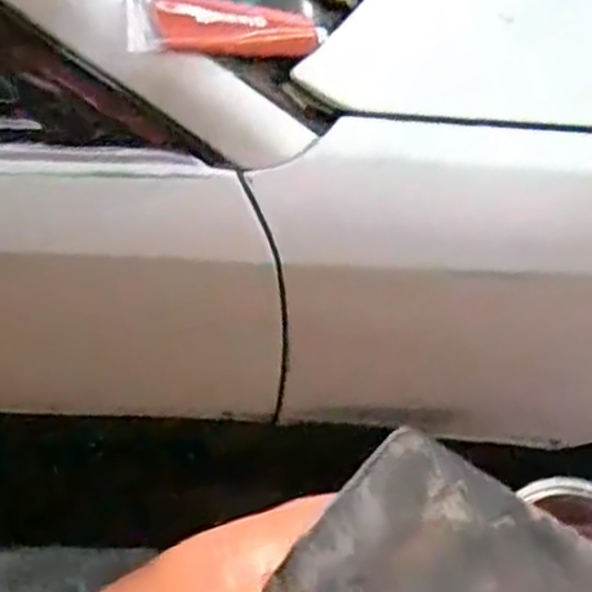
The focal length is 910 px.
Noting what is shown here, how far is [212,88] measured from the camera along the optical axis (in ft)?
2.43

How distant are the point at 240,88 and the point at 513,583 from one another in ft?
1.75

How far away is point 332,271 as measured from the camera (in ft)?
2.71

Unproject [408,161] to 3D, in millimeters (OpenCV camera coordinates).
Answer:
(91, -113, 756)

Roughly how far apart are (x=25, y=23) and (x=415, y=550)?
21.53 inches

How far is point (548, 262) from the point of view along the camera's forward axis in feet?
2.68

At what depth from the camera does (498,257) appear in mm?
815

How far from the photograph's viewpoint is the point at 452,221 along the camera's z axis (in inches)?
31.11

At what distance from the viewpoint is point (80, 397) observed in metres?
1.01

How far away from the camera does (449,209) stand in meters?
0.78

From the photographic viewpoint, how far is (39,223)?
784 mm

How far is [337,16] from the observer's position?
0.78m

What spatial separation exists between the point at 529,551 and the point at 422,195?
499mm

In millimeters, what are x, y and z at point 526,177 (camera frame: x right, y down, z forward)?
(189, -100, 763)

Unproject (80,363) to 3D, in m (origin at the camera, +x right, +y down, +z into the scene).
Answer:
(-0.236, 0.072, 0.973)

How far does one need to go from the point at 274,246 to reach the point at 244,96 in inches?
5.28
